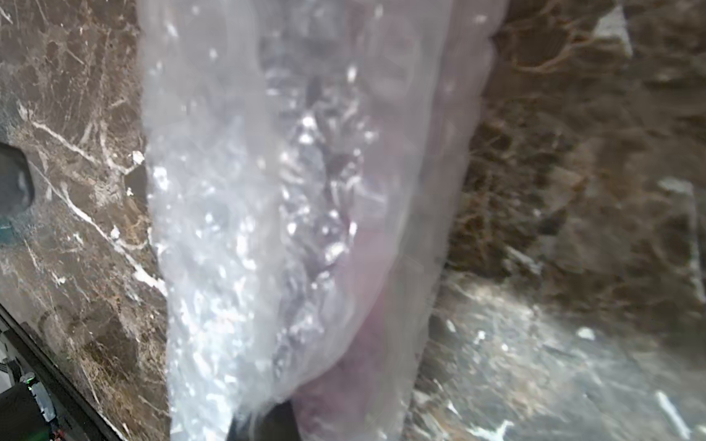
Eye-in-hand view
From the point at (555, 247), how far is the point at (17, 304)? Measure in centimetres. 47.7 cm.
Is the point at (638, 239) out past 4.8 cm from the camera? Yes.
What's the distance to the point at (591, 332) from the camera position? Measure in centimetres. 11.3 cm.
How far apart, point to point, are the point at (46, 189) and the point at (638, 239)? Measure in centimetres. 31.5 cm.
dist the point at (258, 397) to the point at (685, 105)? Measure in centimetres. 9.7 cm.
